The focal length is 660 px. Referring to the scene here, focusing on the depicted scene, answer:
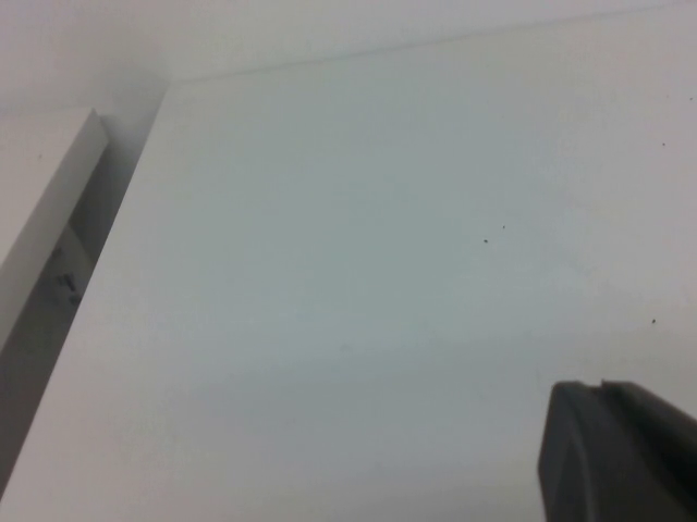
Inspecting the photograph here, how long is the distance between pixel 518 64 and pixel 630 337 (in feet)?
0.85

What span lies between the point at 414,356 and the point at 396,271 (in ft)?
0.19

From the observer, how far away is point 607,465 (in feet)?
0.28

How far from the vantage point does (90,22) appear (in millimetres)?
522

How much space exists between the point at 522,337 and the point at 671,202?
11.9 centimetres

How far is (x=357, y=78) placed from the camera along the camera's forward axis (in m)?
0.51

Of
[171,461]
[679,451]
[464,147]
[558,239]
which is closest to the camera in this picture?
[679,451]

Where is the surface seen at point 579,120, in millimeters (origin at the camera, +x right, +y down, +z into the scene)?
(141, -91, 410)

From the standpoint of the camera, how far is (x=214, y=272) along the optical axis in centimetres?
36.2

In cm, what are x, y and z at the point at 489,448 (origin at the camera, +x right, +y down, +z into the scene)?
(5.3, 7.0, 25.5)

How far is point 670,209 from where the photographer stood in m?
0.34

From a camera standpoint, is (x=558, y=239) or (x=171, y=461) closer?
(x=171, y=461)

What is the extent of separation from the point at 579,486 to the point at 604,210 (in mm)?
275

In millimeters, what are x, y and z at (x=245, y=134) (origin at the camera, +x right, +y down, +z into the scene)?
(-75, -95, 471)

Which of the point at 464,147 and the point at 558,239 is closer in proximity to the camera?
the point at 558,239

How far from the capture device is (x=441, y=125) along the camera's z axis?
0.43 metres

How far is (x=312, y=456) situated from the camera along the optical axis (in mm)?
265

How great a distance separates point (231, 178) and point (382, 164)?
0.10m

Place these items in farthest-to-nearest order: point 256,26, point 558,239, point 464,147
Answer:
point 256,26, point 464,147, point 558,239

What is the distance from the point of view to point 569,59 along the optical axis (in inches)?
18.42

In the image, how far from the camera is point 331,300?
0.33 metres

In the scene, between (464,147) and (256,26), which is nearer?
(464,147)

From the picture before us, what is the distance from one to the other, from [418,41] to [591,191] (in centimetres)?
23.5
